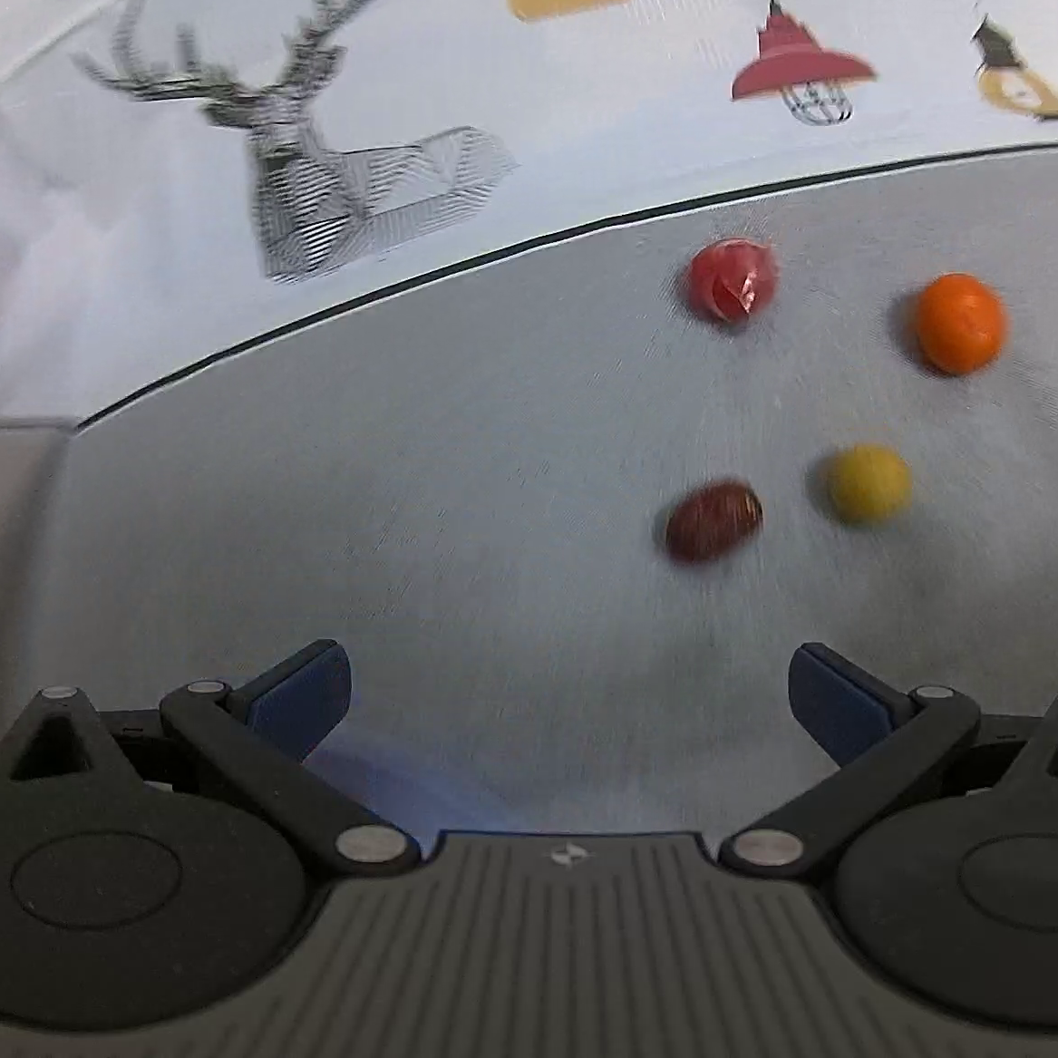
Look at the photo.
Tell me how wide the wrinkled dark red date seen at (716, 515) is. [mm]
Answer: 22 millimetres
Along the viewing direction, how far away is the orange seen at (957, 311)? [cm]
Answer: 20.5 centimetres
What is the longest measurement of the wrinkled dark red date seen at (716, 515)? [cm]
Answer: 3.3 centimetres
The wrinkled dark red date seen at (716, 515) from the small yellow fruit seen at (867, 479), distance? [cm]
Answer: 5.0 centimetres
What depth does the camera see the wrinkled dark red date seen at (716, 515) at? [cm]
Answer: 20.5 centimetres
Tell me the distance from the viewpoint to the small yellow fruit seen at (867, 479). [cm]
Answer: 19.9 centimetres
